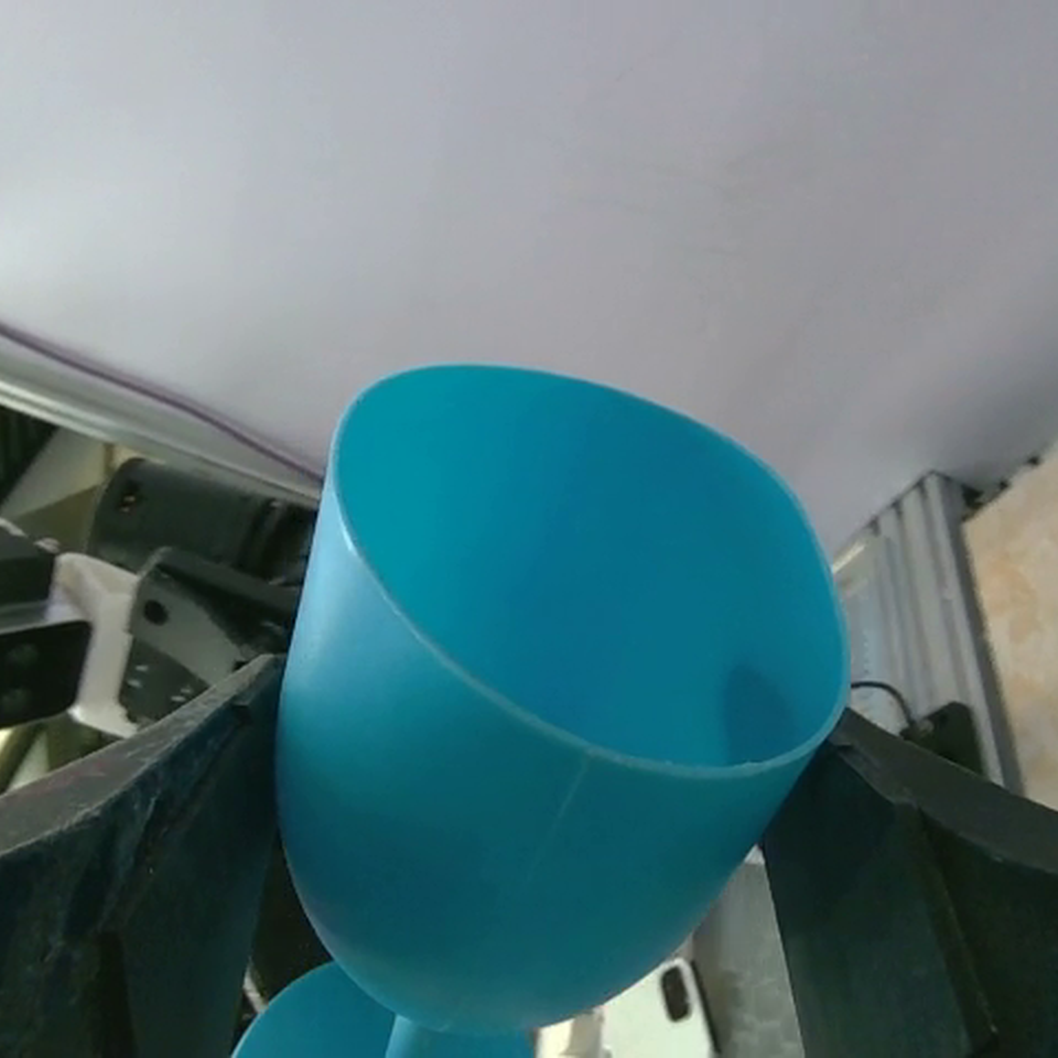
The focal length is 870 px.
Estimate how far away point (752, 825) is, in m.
0.098
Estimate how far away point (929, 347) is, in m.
0.623
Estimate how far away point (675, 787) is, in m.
0.086
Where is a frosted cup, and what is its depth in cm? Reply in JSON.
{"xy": [563, 688], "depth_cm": 15.9}
